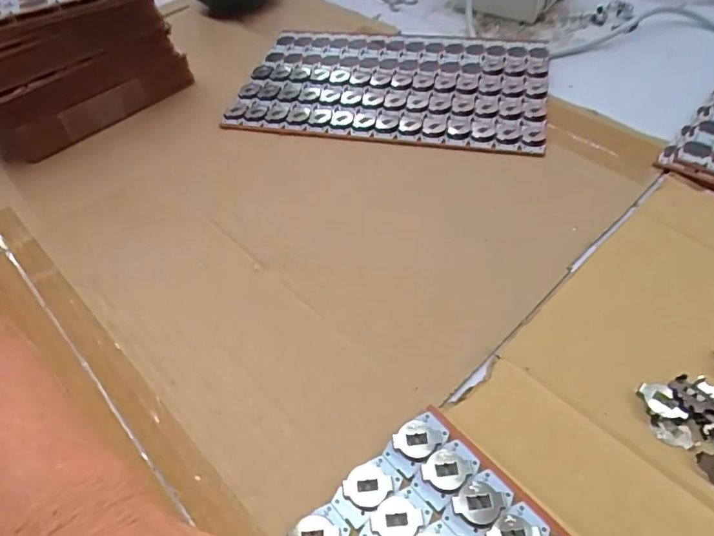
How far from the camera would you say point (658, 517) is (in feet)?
0.676

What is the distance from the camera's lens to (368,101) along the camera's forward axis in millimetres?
409

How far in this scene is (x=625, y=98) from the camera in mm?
456

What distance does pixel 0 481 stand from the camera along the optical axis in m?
0.180

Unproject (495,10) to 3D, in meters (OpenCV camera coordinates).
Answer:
(0.135, -0.251, 0.489)

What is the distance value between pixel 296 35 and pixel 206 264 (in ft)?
0.891

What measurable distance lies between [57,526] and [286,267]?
17.0cm

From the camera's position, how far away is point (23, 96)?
36.4 centimetres

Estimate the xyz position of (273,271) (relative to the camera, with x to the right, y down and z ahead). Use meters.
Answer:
(-0.051, 0.002, 0.305)

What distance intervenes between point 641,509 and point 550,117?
0.921 ft

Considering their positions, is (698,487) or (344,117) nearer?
(698,487)

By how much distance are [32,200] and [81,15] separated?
0.134 meters

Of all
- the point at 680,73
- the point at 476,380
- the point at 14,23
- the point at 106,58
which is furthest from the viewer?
the point at 680,73

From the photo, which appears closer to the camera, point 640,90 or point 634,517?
point 634,517

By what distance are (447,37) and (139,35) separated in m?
0.261

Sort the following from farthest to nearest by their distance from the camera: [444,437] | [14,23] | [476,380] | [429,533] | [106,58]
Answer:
[106,58]
[14,23]
[476,380]
[444,437]
[429,533]

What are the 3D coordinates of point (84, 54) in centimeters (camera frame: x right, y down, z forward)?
(-19.9, -15.6, 36.7)

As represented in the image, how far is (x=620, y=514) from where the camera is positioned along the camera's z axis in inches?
8.18

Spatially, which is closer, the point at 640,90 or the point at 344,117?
the point at 344,117

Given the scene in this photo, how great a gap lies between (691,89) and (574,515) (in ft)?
1.383

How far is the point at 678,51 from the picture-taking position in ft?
1.489

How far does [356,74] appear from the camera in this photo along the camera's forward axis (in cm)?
43.6

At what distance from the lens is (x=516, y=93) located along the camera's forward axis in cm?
40.3
